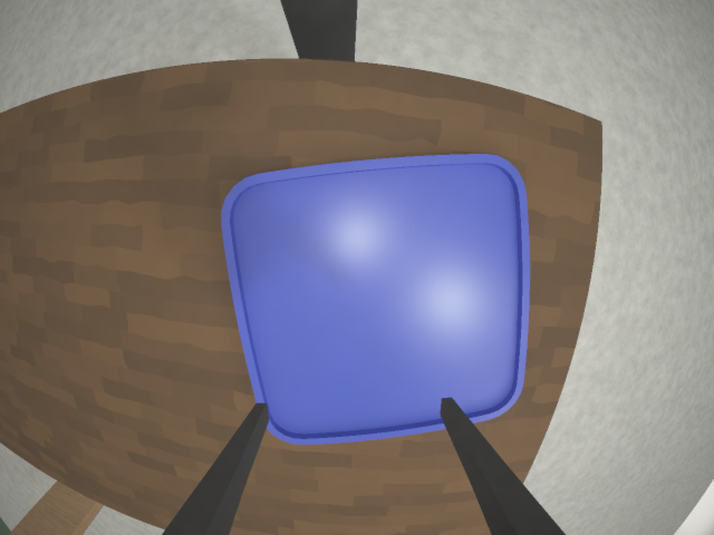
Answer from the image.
**Camera-to-tray seen at (380, 292) range in inches? Return JSON.**
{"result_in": 10.2}

**So how far away from us is the spot at (340, 312) in this picture in inches? Return JSON.**
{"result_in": 10.3}

**How far off is the spot at (340, 312) from the tray seen at (380, 292) in inches? Return JSON.**
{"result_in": 1.4}

**In the actual world, the spot at (347, 68) is how far from the spot at (94, 288) in inches? Return JSON.**
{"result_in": 12.5}

**Which is at less depth: the spot at (411, 51) or the spot at (194, 342)? Return JSON.**
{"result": "spot at (194, 342)"}

**whats closer to the camera the spot at (174, 483) or the spot at (94, 288)
Return JSON.**
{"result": "spot at (94, 288)"}

**Checking: how far is the spot at (515, 328) from my camera right now in inches? Return JSON.**
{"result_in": 10.6}

